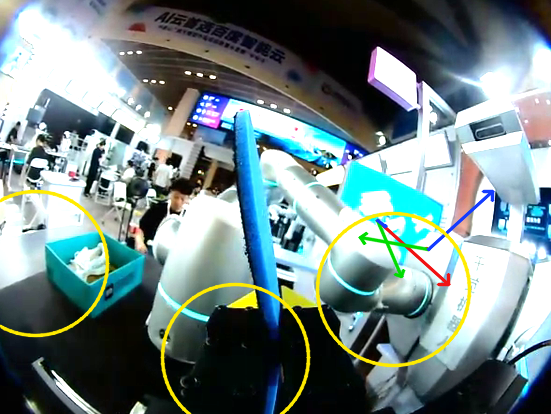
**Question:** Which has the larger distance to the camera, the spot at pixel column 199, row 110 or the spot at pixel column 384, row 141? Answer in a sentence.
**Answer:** That's the spot at pixel column 199, row 110.

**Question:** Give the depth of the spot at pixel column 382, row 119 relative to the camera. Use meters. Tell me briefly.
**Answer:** Around 5.14 m.

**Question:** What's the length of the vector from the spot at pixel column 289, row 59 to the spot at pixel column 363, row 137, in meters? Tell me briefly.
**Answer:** Best guess: 3.30 m.

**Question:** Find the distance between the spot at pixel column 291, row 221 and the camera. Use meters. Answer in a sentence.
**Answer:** Its depth is about 3.20 m.

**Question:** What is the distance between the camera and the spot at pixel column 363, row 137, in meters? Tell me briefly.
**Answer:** Close to 5.45 m.

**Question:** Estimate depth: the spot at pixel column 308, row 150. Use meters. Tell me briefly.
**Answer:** Close to 6.77 m.

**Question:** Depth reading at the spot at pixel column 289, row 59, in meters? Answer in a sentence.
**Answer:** The spot at pixel column 289, row 59 sits about 4.74 m away.

